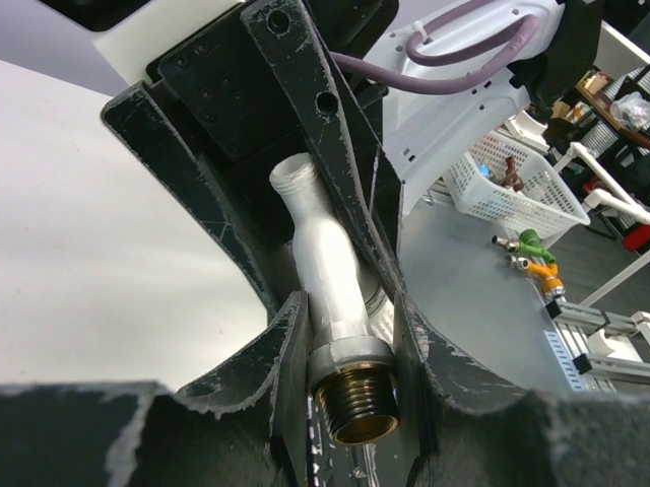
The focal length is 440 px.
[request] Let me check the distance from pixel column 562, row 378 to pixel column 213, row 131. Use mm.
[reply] 705 mm.
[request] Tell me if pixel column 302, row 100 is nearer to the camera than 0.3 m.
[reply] Yes.
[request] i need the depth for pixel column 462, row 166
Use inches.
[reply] 33.9 in.
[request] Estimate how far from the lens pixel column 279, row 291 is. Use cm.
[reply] 16.9 cm.
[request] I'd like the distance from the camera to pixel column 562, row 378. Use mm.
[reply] 676 mm.
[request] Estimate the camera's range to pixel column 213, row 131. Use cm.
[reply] 18.1 cm.
